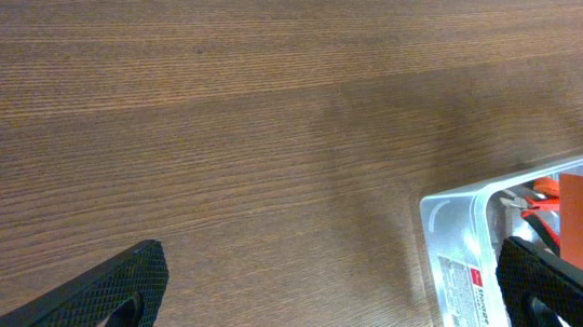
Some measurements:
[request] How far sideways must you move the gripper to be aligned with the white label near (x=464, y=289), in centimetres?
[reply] 10.3 centimetres to the right.
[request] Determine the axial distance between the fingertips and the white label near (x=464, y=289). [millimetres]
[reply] 123 millimetres.
